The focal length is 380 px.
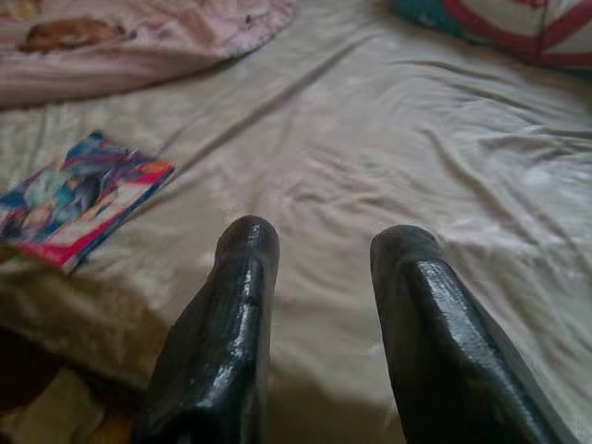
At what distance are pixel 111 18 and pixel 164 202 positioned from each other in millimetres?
564

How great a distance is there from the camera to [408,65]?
840mm

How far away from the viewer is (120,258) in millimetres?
455

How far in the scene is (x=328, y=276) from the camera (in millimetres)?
460

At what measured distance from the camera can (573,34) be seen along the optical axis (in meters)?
0.782

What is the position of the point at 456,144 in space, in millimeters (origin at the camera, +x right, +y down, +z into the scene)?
(280, -139, 658)

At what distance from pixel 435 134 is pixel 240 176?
1.201ft

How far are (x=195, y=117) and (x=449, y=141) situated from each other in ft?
1.481

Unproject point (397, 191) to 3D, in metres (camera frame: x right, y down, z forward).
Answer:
(0.150, -0.048, 0.569)

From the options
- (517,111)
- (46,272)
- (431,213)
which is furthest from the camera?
(517,111)

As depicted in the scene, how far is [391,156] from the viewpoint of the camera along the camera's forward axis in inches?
24.64

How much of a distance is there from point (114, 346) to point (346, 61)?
71.8cm

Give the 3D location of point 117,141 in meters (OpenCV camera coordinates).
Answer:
(-0.287, -0.128, 0.587)

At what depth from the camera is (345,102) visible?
0.725m

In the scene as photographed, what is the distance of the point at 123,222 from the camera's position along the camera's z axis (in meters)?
0.486

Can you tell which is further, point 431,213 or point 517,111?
point 517,111

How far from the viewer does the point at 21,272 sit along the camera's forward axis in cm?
44.4

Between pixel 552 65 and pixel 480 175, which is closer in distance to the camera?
pixel 480 175

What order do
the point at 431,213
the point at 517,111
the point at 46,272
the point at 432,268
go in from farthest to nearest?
the point at 517,111
the point at 431,213
the point at 46,272
the point at 432,268

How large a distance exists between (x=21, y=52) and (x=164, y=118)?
1.073ft

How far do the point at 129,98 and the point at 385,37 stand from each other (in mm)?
625

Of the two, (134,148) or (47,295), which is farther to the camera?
(134,148)

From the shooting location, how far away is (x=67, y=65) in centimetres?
64.9
